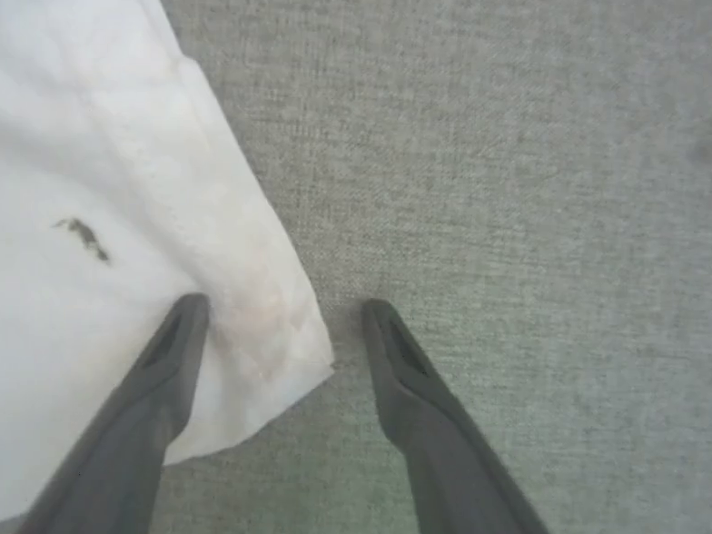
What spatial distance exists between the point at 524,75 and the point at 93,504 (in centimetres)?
11.8

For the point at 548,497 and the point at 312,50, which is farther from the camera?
the point at 548,497

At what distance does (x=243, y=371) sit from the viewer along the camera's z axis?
94mm

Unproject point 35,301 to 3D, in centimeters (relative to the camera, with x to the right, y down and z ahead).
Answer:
(-6.8, 0.7, 8.5)

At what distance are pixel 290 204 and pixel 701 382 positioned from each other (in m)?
0.110

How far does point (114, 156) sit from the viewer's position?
0.084 m

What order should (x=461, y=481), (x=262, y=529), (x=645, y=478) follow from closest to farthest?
(x=461, y=481) < (x=262, y=529) < (x=645, y=478)

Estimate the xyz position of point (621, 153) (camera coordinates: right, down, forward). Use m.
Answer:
(0.061, -0.026, 0.116)

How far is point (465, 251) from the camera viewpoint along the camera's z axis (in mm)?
105

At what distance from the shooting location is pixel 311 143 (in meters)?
0.094

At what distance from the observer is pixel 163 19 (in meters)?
0.085

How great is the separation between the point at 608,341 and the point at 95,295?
11.7 cm

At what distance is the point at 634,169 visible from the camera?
11.7 centimetres

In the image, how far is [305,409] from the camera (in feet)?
0.320

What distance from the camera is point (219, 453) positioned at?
94 millimetres

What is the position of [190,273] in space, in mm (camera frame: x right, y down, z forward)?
(-35, 1, 92)

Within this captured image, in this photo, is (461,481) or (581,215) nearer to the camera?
(461,481)

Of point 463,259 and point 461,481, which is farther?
point 463,259

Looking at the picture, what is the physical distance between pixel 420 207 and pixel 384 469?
0.193ft

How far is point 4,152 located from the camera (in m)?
0.080

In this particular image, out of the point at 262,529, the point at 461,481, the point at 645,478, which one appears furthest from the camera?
the point at 645,478

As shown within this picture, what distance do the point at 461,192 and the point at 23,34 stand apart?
0.319ft

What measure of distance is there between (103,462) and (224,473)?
3.8 cm
